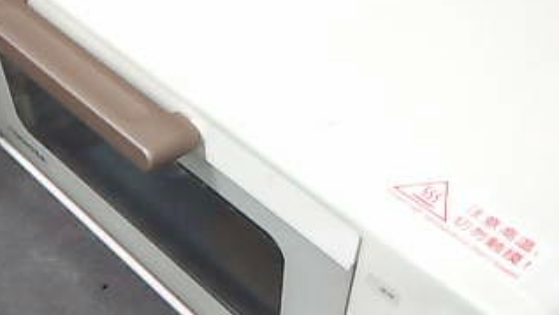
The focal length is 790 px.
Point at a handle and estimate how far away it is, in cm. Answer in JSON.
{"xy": [81, 78], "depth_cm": 33.7}
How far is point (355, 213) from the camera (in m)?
0.269
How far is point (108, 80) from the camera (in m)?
0.337
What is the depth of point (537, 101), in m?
0.294
